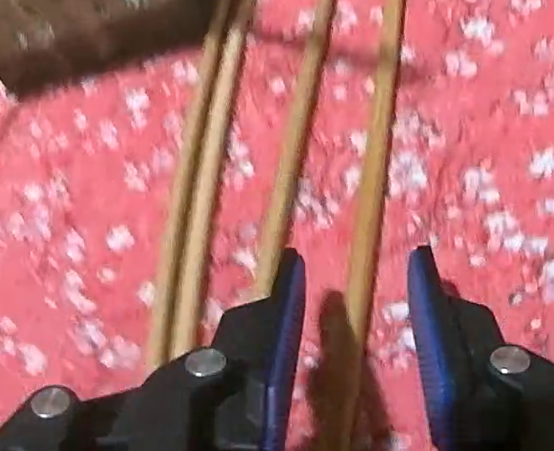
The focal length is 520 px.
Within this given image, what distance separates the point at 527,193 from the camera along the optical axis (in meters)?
0.141

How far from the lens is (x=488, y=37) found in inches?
6.81

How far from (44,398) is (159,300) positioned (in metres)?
0.086

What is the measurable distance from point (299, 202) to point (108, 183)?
8.3cm

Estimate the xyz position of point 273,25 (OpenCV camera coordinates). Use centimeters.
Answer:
(-0.3, -8.6, 21.3)

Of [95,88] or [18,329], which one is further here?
[95,88]

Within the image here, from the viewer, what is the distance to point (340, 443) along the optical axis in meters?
0.129

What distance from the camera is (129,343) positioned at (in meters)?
0.164

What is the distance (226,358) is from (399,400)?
0.203ft

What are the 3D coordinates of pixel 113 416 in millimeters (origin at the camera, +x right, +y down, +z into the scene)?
(-29, 33, 82)

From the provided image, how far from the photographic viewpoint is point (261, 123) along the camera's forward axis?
189 millimetres

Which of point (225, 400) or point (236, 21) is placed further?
point (236, 21)

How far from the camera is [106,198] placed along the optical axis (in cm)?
19.7

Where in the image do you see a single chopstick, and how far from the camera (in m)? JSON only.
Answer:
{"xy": [370, 178], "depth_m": 0.161}

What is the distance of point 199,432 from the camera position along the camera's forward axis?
0.075 m

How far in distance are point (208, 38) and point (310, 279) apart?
12.4 centimetres

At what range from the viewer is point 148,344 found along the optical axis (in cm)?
15.9

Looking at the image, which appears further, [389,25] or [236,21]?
[236,21]
